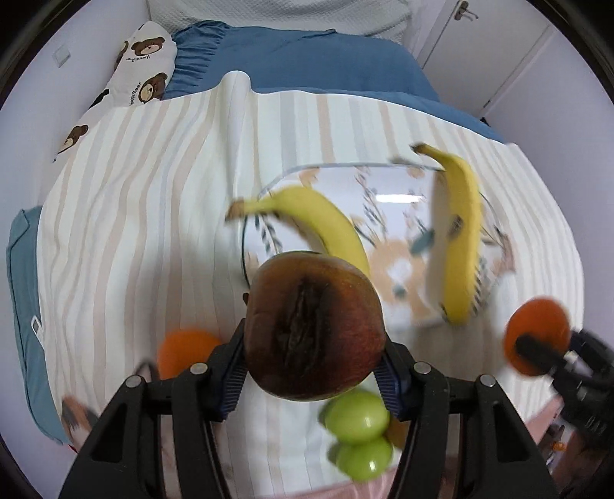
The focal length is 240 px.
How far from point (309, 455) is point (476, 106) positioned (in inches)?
94.84

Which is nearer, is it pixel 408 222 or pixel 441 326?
pixel 441 326

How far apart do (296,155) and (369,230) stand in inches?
4.12

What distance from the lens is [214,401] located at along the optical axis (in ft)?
0.205

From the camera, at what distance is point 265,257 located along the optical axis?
197 millimetres

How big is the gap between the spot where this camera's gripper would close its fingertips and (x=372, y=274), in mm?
99

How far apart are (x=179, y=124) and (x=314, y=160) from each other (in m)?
0.167

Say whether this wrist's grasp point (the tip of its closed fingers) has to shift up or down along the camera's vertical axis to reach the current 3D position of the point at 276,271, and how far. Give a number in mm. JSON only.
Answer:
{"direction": "up", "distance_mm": 31}

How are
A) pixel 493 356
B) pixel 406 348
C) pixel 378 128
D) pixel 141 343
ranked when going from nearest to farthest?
pixel 406 348
pixel 141 343
pixel 493 356
pixel 378 128

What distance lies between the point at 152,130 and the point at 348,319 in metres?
0.305

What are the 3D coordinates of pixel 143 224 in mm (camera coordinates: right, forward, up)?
(-154, 179, 33)

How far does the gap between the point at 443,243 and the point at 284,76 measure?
829 millimetres

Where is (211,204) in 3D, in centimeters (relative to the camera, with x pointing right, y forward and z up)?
(-8.6, 19.3, 4.9)

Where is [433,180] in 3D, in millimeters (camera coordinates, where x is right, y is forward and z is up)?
(135, 218, 86)

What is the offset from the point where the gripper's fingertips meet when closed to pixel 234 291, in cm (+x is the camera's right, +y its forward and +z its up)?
(-5.8, 5.0, 0.9)

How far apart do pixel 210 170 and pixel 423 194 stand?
21.8 cm

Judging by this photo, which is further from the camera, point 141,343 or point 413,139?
point 413,139

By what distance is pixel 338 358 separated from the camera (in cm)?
7.6

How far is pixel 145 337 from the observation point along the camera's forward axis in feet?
0.514

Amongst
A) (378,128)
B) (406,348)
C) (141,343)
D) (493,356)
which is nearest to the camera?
(406,348)

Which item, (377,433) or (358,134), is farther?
(358,134)

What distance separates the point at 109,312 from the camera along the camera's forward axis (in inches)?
6.00

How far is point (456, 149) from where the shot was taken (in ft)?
0.819

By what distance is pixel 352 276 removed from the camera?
88 mm

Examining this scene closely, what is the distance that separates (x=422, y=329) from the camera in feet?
0.644

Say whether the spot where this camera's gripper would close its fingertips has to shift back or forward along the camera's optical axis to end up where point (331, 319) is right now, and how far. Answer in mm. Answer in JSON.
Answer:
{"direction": "back", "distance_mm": 52}

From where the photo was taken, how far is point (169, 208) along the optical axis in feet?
0.589
